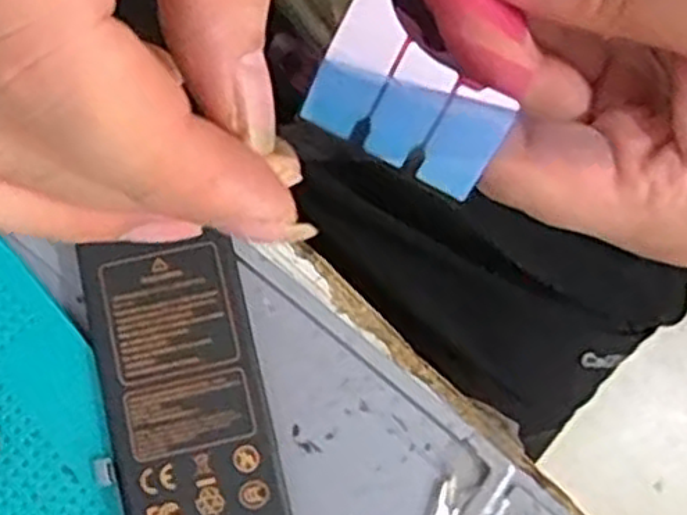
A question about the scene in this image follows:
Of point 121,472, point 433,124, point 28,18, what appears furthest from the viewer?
point 121,472

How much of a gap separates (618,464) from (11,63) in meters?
1.035

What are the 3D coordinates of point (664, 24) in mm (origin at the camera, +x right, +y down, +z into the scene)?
(69, -51, 188)

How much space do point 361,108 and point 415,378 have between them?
97 millimetres

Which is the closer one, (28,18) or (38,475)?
(28,18)

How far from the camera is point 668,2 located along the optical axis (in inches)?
7.31

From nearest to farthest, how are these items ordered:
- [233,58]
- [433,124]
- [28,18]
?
1. [28,18]
2. [233,58]
3. [433,124]

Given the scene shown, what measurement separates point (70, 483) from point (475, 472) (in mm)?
114

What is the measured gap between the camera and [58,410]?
9.20 inches

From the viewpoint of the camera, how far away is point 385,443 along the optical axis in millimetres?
253

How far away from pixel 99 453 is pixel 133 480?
0.012m

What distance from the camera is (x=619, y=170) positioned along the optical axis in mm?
193

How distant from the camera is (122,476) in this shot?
9.13 inches

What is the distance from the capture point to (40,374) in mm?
234

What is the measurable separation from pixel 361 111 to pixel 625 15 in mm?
61

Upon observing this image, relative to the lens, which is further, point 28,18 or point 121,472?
point 121,472

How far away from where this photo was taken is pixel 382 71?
0.606 ft

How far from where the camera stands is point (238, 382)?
0.783 feet

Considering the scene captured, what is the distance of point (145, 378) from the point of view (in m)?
0.235

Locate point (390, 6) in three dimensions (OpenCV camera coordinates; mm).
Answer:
(10, -56, 186)

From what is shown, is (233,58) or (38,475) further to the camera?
(38,475)

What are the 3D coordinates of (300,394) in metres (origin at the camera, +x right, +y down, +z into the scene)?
(-0.013, 0.039, 0.249)

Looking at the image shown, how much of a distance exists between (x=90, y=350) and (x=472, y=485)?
114mm
